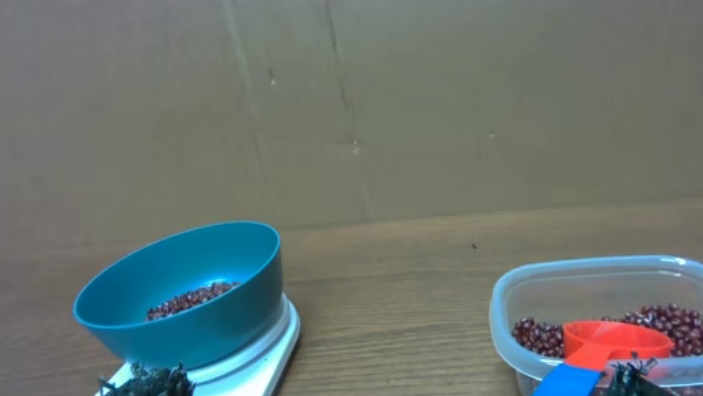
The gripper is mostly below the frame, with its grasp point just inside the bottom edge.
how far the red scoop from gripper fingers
Distance is 23.8 cm.

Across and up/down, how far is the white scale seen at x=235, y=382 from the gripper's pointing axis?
Move 13.3 cm left and 17.8 cm down.

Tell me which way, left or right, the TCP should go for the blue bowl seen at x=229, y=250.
Left, no doubt.

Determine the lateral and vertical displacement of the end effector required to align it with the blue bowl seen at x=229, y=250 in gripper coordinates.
Shift 17.9 cm left and 12.6 cm down.

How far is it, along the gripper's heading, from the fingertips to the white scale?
18.9 cm from the fingertips.

